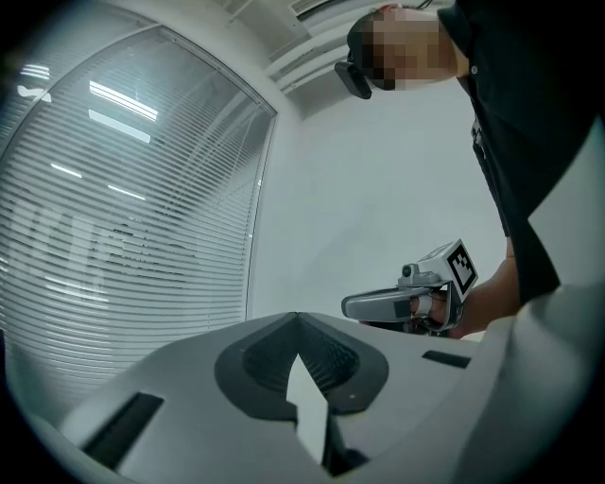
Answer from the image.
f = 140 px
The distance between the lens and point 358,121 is 84.5 centimetres.
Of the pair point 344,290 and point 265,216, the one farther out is point 265,216.
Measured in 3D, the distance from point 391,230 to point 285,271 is 60.0 centimetres.
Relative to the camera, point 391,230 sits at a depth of 59.9 centimetres.
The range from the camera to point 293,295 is 77.1 centimetres.
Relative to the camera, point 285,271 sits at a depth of 80.7 centimetres.
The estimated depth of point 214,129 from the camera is 53.4 centimetres.
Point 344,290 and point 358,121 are 118.8 centimetres apart.
